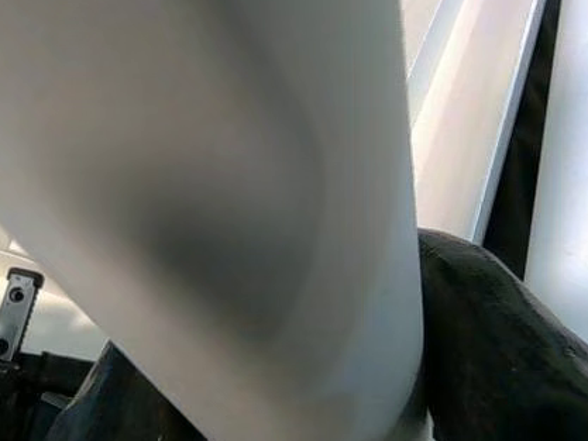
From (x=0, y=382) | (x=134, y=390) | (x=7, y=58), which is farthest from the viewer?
(x=0, y=382)

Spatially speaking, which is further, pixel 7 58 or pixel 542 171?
pixel 542 171

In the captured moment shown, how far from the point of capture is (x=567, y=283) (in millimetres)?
183

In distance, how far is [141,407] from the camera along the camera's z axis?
6.0 cm

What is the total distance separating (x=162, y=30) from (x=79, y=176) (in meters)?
0.015

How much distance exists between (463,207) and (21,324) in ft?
0.513

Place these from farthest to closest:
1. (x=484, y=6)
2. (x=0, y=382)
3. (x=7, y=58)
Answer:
(x=484, y=6) > (x=0, y=382) > (x=7, y=58)

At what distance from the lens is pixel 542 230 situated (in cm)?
20.1

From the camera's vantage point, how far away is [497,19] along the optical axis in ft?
0.889

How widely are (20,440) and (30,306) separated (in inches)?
1.67

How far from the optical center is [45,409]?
183mm

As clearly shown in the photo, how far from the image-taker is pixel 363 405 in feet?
0.209

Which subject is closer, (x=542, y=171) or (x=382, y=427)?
(x=382, y=427)

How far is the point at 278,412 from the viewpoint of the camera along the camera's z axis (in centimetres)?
6.0

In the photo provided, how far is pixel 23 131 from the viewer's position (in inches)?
1.76

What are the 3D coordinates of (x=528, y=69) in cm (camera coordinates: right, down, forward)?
(10.0, -6.5, 25.2)

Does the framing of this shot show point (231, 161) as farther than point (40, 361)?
No

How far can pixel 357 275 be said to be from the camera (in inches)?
2.14

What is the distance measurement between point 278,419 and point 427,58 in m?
0.240

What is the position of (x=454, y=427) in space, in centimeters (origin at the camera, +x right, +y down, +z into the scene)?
(1.8, 2.3, 6.6)

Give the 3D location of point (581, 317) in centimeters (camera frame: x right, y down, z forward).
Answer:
(8.4, 2.9, 17.6)
